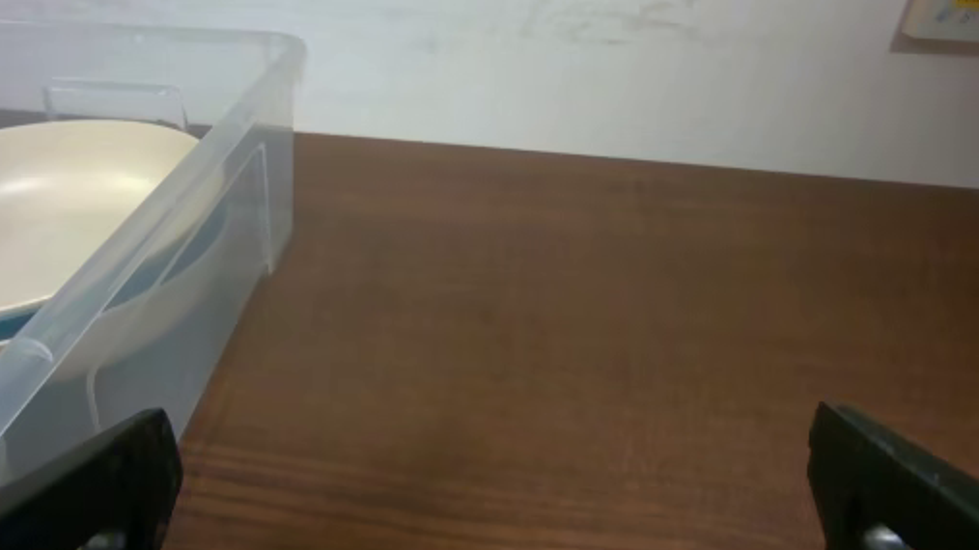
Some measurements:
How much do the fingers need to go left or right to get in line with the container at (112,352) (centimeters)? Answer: Looks like 12.7 centimeters left.
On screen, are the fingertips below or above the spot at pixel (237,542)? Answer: The fingertips appear above the spot at pixel (237,542) in the image.
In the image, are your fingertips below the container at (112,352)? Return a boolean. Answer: True.
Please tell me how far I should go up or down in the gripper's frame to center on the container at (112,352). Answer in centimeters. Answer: Move 6.1 centimeters down.
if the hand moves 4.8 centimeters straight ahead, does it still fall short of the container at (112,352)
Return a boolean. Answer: true
